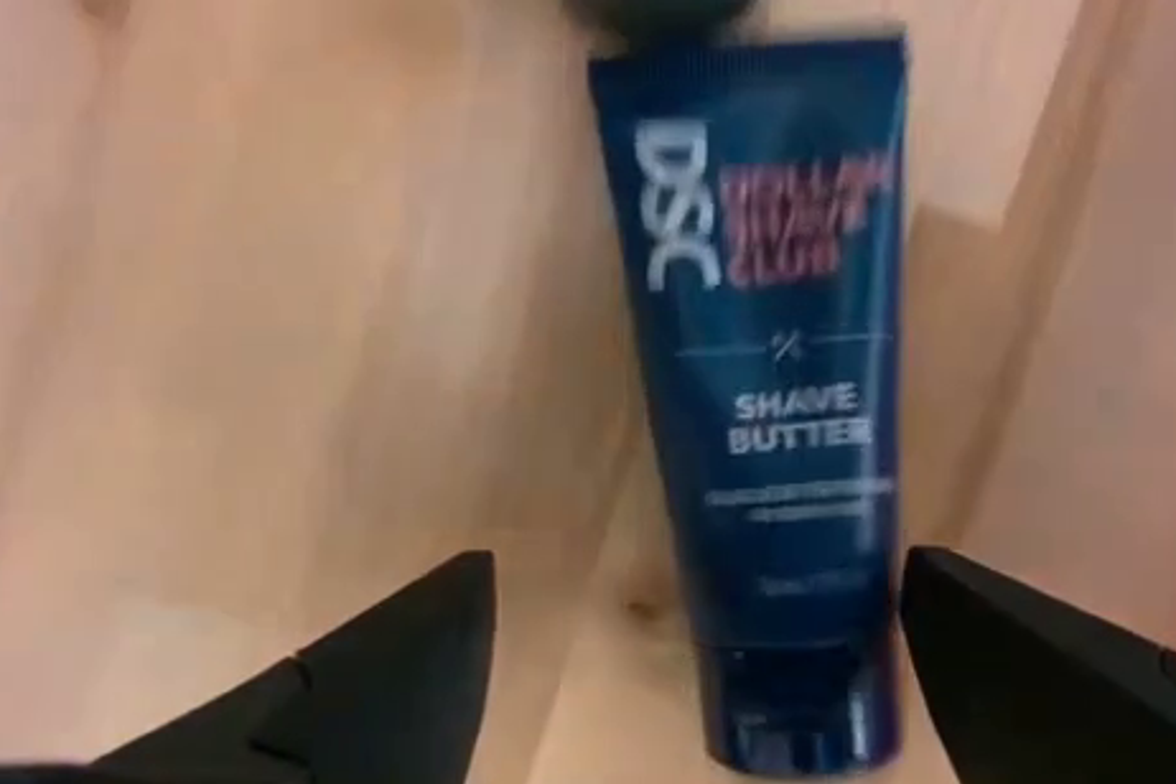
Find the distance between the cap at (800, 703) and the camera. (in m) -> about 0.104 meters
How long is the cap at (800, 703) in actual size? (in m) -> about 0.025 meters
